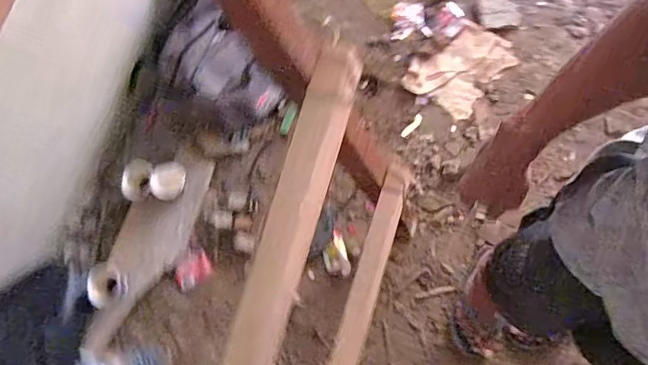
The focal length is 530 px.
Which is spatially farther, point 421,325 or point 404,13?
point 404,13

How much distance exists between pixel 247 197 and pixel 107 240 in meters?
0.360

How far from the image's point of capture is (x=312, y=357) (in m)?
1.254

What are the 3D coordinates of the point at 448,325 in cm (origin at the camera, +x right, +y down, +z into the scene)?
(29.9, 34.1, 127.7)

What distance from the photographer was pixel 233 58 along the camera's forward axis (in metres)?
1.343

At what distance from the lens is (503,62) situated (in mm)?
1392

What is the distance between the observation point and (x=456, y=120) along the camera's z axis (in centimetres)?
137.5

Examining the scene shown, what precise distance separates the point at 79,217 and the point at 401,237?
30.98 inches

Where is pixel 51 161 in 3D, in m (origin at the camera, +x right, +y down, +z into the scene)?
(-0.636, -0.050, 1.264)

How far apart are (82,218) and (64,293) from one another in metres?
0.178

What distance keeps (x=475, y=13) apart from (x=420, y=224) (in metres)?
0.604

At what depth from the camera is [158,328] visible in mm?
1295

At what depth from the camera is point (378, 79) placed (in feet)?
4.573

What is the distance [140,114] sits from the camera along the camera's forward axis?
4.403 ft

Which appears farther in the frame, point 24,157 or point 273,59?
point 273,59

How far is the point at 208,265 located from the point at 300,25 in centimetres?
66.1

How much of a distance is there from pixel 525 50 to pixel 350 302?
811 mm

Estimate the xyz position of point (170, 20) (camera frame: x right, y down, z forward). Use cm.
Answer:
(-36.8, -38.9, 126.8)

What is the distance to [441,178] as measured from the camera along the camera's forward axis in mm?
1333

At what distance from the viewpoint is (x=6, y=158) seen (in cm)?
120.5

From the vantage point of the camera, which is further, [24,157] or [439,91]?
[439,91]
